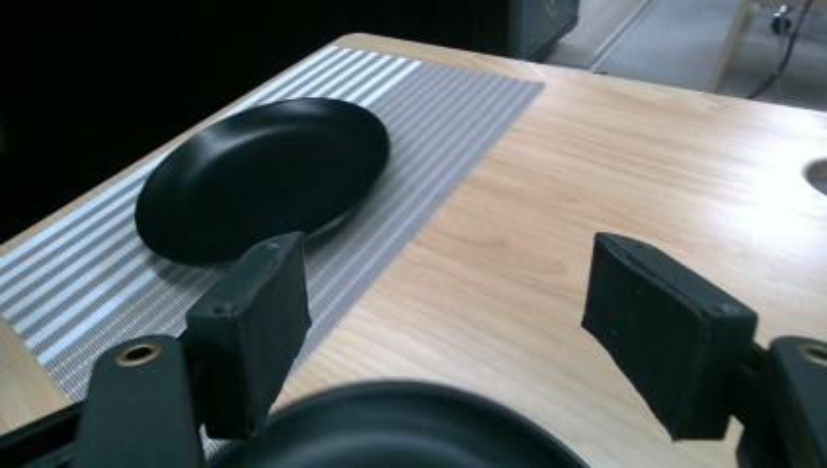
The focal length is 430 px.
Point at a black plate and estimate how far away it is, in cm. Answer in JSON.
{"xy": [272, 176], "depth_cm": 37.5}
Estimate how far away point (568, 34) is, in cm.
190.6
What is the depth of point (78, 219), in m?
0.38
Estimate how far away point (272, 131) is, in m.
0.41
